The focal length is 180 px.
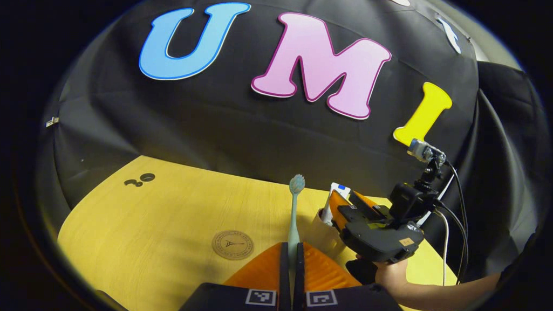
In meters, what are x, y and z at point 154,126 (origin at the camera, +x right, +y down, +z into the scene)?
(-0.404, -0.117, 0.461)

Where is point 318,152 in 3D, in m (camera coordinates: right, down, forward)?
(0.133, -0.013, 0.538)

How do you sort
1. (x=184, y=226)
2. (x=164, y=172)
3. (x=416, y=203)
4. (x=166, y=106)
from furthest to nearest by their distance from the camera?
(x=164, y=172) → (x=166, y=106) → (x=184, y=226) → (x=416, y=203)

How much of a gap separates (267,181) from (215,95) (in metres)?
0.37

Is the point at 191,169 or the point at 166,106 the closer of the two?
the point at 166,106

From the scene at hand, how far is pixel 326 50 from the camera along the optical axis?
385 mm

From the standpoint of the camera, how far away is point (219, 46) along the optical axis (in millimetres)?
351

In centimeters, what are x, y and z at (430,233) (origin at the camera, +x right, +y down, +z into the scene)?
(78.6, 44.3, 52.9)

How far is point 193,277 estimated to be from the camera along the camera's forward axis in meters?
0.20

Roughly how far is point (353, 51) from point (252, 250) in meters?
0.63

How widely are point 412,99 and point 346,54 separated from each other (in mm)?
304

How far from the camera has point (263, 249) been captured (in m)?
0.31

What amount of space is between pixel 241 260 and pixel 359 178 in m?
0.52

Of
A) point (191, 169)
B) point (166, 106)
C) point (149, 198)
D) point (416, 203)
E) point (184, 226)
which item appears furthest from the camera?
point (191, 169)

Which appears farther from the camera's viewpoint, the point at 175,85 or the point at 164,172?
the point at 164,172

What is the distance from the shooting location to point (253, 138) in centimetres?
51.1

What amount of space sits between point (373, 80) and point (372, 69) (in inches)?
1.69

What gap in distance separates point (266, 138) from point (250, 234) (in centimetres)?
30.8

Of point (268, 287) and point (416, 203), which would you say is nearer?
point (268, 287)

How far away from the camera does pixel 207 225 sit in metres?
0.34

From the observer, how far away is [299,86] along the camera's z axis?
438 millimetres

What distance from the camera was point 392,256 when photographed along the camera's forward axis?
13.2cm

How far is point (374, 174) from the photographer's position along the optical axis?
585mm
